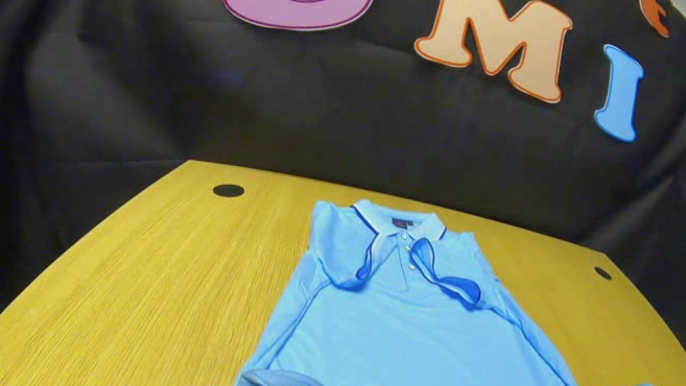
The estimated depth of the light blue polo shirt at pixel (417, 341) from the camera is 28 cm.
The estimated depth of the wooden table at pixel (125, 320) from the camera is 23 cm.
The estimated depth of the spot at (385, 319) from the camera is 31 cm.
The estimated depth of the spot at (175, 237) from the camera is 38 cm.
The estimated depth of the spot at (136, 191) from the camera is 61 cm.
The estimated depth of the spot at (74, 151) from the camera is 54 cm.
